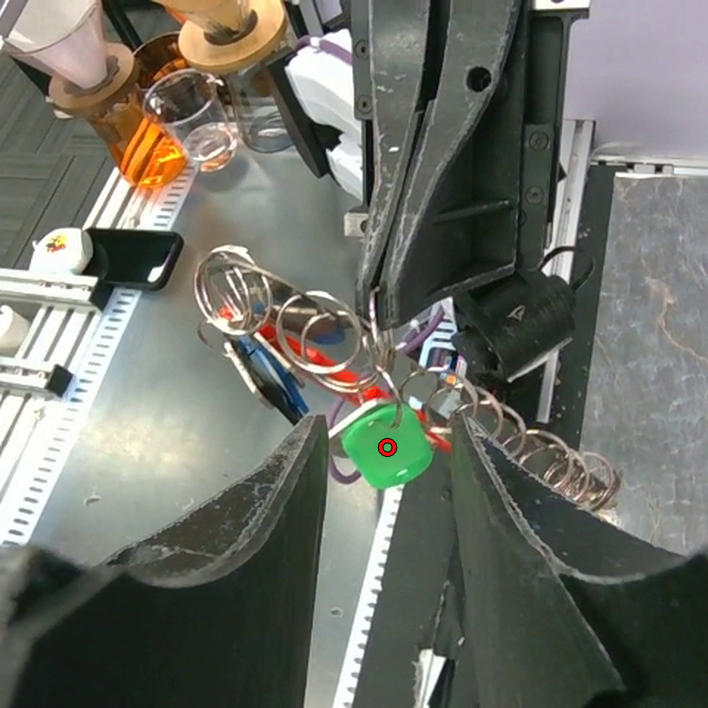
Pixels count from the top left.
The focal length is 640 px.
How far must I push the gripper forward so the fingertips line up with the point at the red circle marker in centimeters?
1 cm
